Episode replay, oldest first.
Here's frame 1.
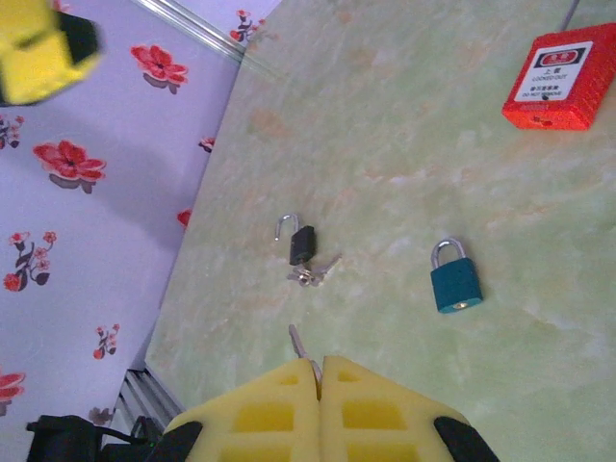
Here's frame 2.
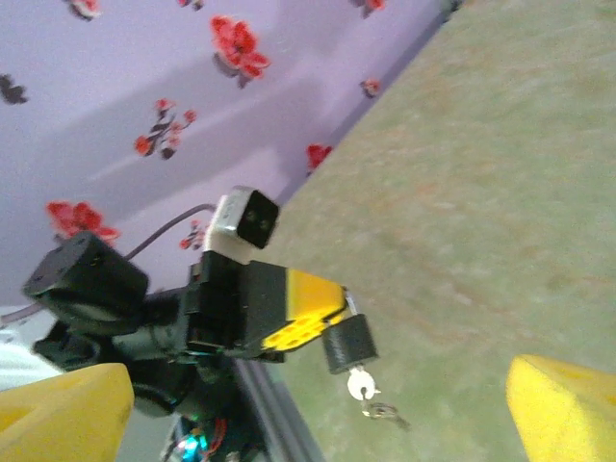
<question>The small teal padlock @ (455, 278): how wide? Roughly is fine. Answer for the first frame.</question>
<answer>25 mm</answer>
